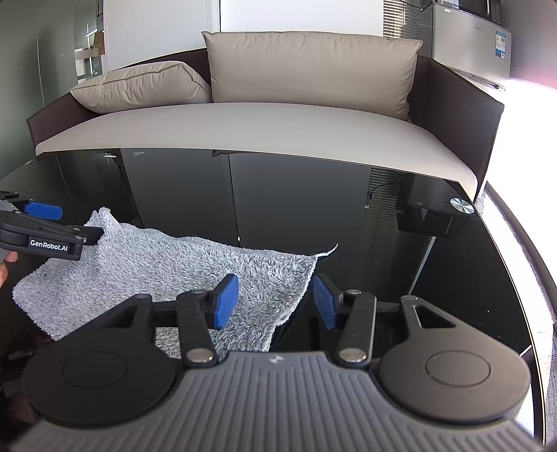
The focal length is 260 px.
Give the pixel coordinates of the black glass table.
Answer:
(383, 243)

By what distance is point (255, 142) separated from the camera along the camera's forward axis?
0.558m

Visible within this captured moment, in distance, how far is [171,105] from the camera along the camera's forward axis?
1.106 meters

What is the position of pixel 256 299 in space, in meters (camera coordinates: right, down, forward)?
(-0.014, 0.054, 0.171)

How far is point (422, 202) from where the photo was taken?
0.972 ft

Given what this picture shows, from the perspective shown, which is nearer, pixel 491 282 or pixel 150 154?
pixel 491 282

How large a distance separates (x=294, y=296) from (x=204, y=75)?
1313mm

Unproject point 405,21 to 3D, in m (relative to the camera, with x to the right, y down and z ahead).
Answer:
(0.831, -1.291, 1.151)

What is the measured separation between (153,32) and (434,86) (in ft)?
5.522

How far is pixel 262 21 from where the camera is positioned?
3.650ft

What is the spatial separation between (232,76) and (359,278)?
1.098 m

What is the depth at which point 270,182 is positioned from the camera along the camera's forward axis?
337mm

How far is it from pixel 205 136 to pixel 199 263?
0.493 metres

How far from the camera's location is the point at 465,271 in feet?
0.641

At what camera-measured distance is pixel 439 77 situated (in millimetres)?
746

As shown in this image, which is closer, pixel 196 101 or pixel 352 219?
pixel 352 219

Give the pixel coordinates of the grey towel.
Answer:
(180, 267)

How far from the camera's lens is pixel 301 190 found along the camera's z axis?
1.047 ft

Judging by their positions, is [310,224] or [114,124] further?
[114,124]
